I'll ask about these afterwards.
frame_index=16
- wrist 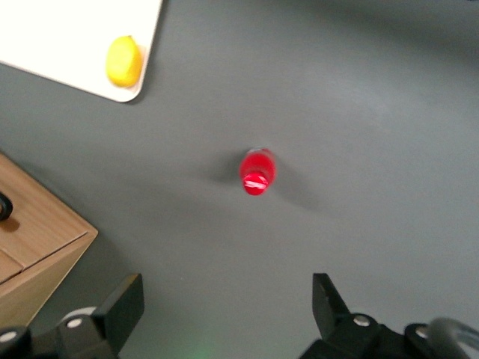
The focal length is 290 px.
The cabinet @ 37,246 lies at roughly forty-four centimetres from the camera.
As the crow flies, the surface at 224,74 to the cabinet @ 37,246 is forty-one centimetres.
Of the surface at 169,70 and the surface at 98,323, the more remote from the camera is the surface at 169,70.
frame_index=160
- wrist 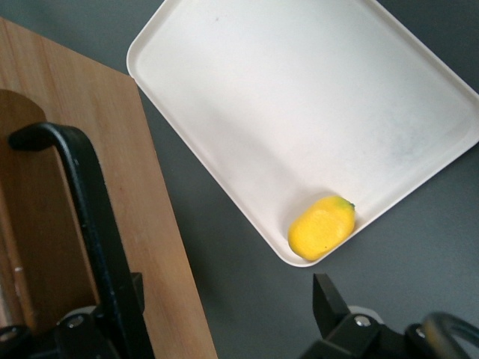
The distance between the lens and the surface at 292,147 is thirty-five centimetres.
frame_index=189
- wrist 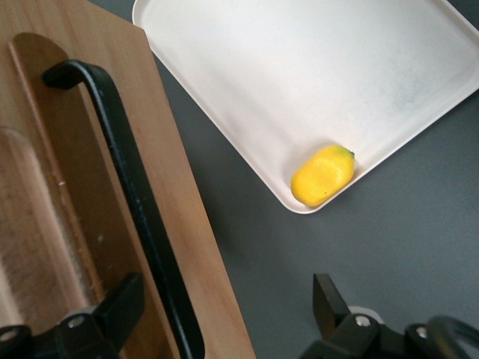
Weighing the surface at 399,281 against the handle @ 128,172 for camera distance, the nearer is the handle @ 128,172.
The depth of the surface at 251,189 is forty-one centimetres.
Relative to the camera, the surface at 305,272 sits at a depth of forty centimetres.
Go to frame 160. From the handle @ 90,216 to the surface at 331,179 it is twenty-eight centimetres.
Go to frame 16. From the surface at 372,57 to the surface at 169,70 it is thirty-four centimetres.
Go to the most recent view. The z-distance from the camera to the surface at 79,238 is thirteen centimetres.
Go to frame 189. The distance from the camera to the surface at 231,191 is forty-two centimetres.
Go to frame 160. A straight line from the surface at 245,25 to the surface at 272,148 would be sixteen centimetres long.
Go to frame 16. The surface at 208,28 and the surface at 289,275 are forty-eight centimetres apart.
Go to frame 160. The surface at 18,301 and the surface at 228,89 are thirty-two centimetres apart.
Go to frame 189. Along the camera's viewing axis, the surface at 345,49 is thirty-three centimetres out.
